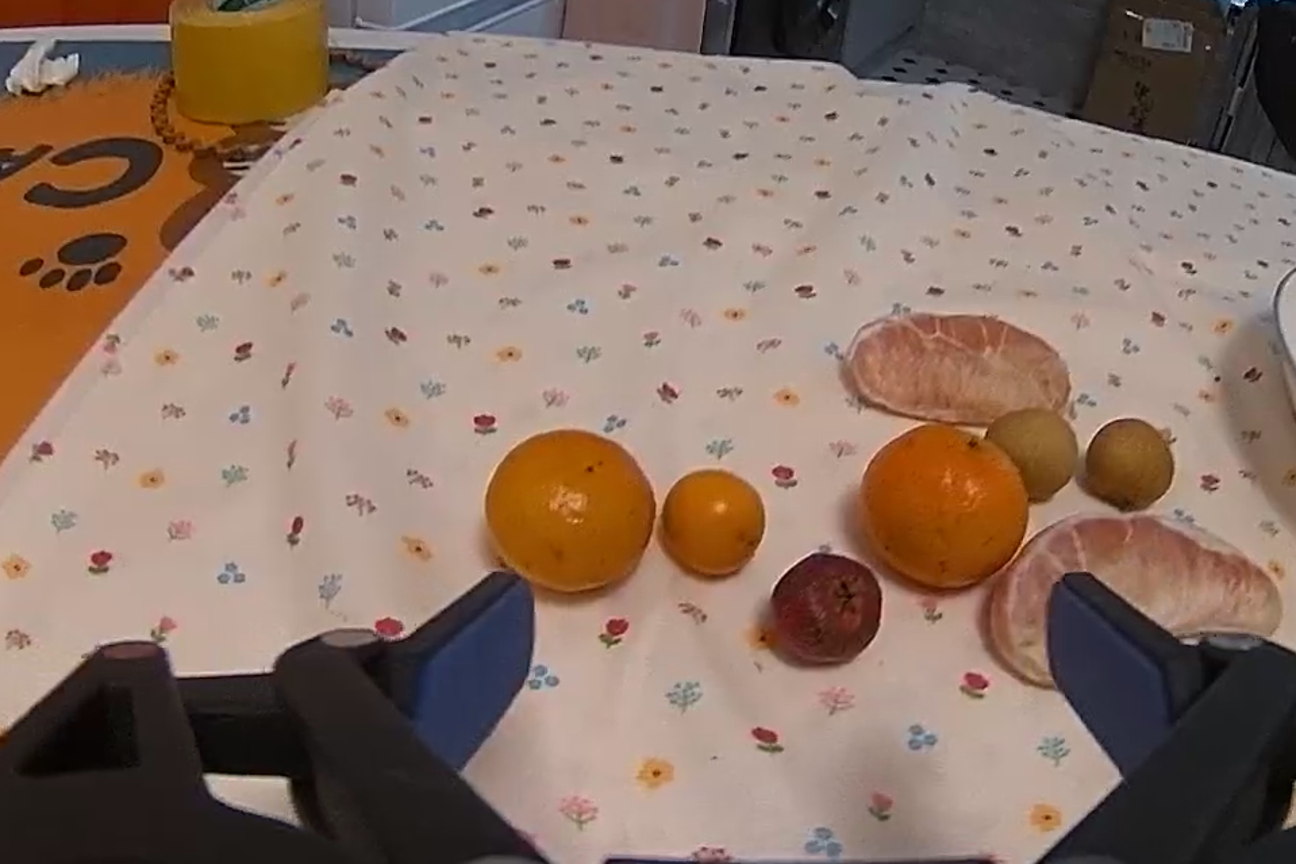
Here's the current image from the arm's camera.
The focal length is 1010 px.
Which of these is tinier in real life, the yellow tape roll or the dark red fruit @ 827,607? The dark red fruit
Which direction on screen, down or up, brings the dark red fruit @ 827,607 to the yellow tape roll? Up
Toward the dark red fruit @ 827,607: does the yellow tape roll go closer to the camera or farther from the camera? Closer
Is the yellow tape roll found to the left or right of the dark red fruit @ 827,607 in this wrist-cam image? Left
